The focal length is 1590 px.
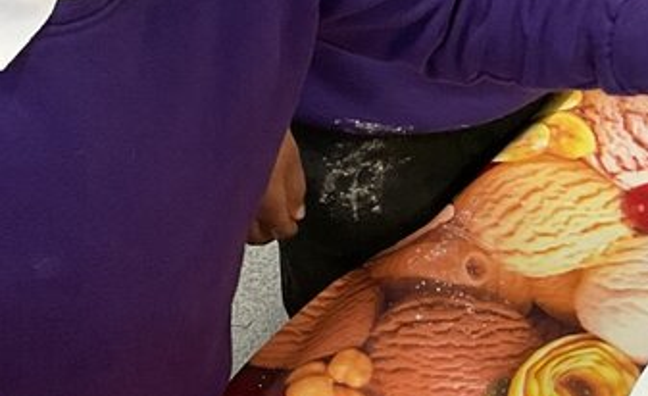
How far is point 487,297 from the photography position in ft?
2.33

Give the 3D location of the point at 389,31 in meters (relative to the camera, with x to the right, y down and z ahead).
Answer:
(0.03, -0.07, 0.70)

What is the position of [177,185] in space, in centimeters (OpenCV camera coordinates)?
(-6, 0, 61)

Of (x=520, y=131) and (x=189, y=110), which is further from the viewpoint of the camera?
(x=520, y=131)

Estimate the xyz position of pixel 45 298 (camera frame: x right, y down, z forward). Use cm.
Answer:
(-10, 4, 59)

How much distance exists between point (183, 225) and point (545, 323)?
18 centimetres

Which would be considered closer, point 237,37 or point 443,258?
point 237,37

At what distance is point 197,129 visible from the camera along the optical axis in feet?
2.00

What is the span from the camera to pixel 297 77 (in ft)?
2.21

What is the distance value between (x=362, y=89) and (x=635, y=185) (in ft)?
0.56

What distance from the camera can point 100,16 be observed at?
0.57 meters

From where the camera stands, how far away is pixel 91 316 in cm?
60

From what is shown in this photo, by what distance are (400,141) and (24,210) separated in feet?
1.19

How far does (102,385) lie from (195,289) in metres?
0.05

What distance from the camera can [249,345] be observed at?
1402mm

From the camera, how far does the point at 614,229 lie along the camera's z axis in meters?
0.74

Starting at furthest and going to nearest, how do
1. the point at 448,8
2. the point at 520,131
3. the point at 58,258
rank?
the point at 520,131 > the point at 448,8 > the point at 58,258

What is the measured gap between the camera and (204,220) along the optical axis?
0.63 metres

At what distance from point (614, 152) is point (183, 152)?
0.88 ft

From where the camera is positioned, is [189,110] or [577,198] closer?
[189,110]

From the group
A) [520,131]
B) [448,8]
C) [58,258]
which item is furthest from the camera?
[520,131]

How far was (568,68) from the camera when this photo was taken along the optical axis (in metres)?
0.67

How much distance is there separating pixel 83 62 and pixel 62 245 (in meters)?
0.07
